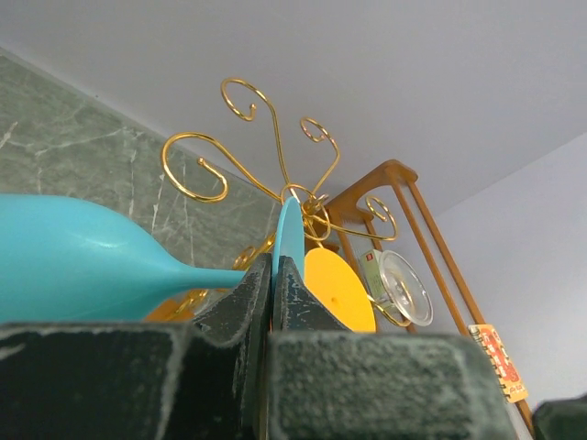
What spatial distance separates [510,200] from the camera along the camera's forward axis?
0.834 meters

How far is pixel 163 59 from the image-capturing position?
60.0 cm

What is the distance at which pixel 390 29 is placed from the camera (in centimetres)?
58.2

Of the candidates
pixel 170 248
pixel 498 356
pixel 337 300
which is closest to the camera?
pixel 337 300

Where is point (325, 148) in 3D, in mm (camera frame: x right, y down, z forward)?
(70, -160, 771)

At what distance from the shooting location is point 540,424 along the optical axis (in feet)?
0.593

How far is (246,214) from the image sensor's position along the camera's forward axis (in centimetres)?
76.3

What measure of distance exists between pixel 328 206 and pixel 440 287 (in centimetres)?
25.9

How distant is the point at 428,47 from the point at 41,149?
24.94 inches

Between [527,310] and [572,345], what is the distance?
0.093 meters

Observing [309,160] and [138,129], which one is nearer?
[138,129]

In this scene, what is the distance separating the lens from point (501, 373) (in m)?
0.483

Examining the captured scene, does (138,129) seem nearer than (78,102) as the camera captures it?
No

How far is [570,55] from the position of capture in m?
0.631

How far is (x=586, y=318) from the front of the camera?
25.50 inches

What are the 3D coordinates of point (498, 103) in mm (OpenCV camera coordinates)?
(406, -235, 700)

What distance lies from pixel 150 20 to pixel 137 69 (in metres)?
0.091
